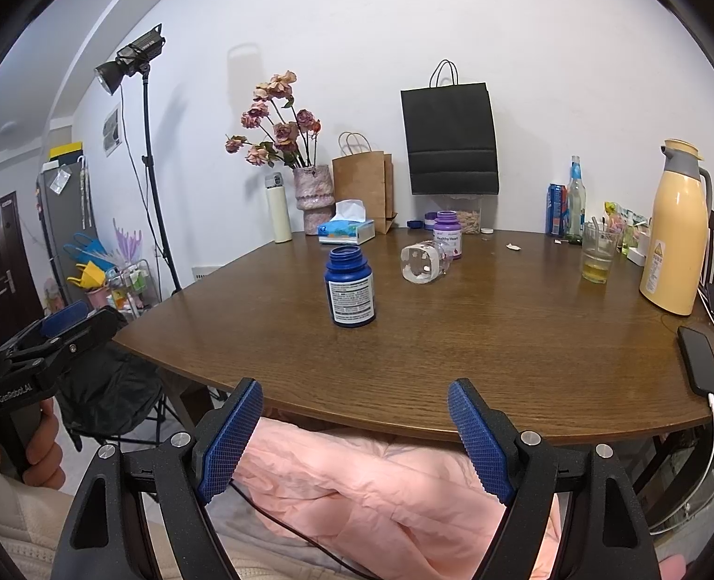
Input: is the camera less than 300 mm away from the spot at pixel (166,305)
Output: no
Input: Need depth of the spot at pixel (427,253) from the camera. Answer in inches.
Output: 17.9
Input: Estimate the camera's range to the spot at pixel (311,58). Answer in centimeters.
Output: 77.5
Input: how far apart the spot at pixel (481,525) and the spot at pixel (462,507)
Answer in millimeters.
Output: 23
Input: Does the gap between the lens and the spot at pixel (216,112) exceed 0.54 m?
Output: yes
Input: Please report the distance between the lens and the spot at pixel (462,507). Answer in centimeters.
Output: 16.3
